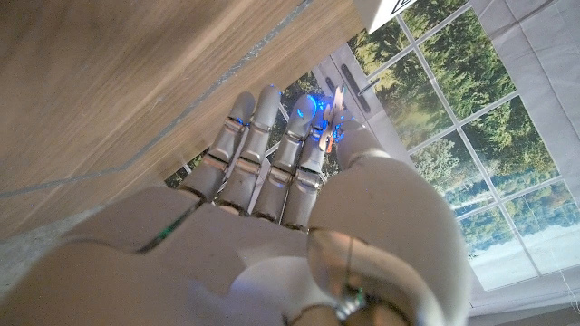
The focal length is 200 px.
Operator: camera to the point at 53,91 distance pls
Robot: 16.7 centimeters
Operator: Where along the depth axis is the point at 173,76, counting from the camera?
Robot: 23.5 centimeters
Operator: Distance of the point at 178,116 from the lens?
Robot: 33.1 centimeters
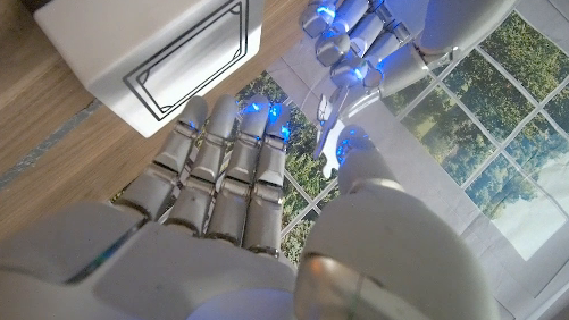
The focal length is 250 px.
Operator: camera to the point at 306,165 distance pls
Robot: 57.0 centimeters
Operator: Where along the depth axis is the point at 124,48, counting from the camera?
Robot: 16.5 centimeters
Operator: Distance of the point at 551,137 from the lens?
Robot: 61.6 centimeters
